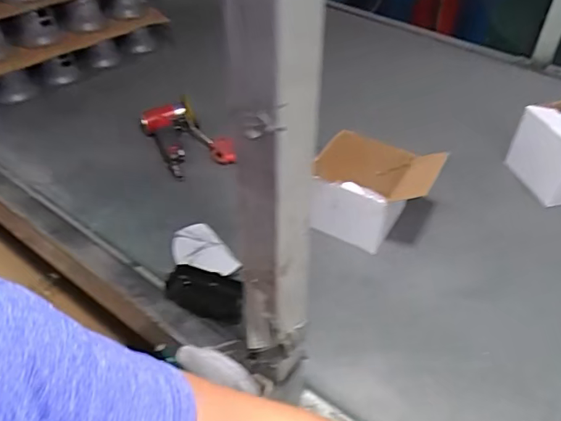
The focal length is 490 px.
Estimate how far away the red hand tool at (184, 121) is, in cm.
89.0
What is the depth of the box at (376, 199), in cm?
72.1
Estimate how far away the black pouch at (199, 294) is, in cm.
63.3
